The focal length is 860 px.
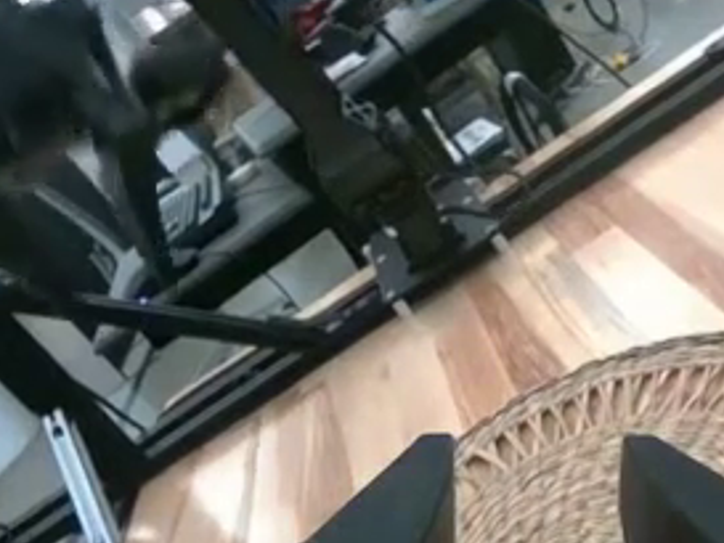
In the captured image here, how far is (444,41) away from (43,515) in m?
0.730

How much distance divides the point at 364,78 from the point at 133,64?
75.4 cm

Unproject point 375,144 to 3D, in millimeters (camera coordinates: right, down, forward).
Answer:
(13, -105, 728)

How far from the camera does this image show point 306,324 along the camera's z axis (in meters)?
0.802

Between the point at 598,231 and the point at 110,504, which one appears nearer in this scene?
the point at 598,231

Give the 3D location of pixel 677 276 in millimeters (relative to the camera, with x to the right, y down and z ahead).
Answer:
(205, 3, 543)

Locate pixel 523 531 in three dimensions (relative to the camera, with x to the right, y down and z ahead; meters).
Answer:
(0.082, 0.132, 0.426)

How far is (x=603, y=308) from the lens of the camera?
1.864 ft

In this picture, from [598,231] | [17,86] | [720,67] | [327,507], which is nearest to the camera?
[17,86]

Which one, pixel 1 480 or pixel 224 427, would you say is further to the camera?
pixel 1 480

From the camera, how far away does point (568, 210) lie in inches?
29.28

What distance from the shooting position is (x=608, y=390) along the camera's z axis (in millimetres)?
476

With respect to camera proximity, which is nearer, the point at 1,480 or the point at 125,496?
the point at 125,496

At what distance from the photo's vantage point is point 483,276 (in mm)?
733

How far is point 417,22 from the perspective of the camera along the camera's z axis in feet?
3.799

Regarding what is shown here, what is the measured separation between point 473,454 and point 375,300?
0.297 m

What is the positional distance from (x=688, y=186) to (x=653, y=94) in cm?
19.1

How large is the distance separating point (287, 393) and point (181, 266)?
17.16 inches

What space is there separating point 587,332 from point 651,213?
14.0 cm

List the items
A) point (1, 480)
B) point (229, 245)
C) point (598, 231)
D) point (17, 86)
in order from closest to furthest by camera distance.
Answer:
point (17, 86) → point (598, 231) → point (229, 245) → point (1, 480)

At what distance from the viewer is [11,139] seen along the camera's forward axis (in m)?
0.371

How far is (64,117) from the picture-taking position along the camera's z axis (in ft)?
1.251

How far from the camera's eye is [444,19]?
1124 millimetres
